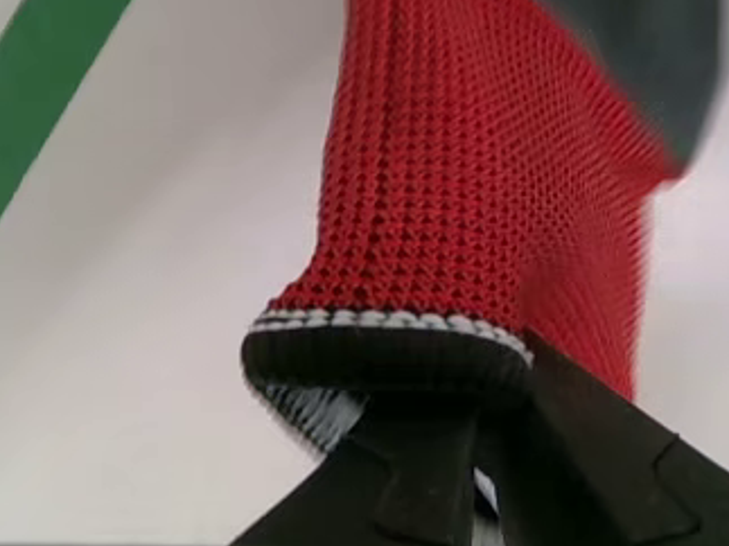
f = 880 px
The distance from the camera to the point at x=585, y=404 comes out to 80 mm.
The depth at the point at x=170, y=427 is 266 mm.
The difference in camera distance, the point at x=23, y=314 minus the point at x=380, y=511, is 192 mm.
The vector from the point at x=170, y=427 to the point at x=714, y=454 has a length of 172 mm.
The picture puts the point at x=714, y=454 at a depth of 286 mm.
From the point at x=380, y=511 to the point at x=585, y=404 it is 27 mm.
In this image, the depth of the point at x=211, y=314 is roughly 262 mm.
